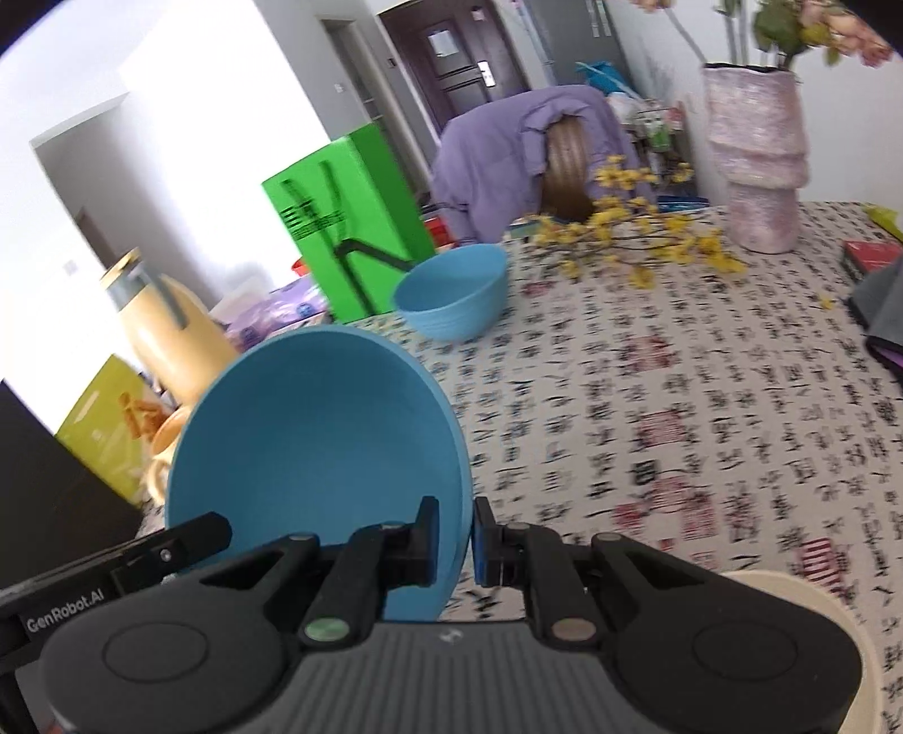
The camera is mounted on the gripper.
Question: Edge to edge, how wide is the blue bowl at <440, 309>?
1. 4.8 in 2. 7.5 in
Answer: 1

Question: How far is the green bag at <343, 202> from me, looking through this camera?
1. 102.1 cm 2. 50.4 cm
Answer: 2

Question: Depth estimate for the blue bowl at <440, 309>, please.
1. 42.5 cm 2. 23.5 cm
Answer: 1

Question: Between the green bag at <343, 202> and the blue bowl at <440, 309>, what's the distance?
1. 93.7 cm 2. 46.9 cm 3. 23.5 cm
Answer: 3

